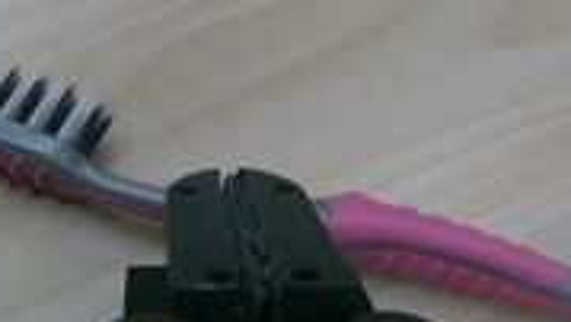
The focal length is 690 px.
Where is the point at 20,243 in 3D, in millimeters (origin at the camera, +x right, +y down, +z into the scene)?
(-45, 14, 113)

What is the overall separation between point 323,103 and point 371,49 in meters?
0.016

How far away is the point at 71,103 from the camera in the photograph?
12.3 cm

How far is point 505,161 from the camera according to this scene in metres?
0.132

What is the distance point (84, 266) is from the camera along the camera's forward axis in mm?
112

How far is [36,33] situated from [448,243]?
0.089 m

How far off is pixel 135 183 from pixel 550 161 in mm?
75

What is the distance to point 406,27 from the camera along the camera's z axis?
145 millimetres

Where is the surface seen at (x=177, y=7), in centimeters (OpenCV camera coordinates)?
(-2.3, -3.1, 14.2)

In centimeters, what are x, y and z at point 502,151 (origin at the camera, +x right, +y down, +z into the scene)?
(3.8, -0.2, 13.3)

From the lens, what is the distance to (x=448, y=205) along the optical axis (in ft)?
0.413

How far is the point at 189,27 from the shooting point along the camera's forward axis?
139 mm

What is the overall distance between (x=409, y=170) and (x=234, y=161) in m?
0.031

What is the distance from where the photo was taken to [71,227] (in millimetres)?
115

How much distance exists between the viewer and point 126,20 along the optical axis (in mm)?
139

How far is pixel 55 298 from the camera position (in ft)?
0.358
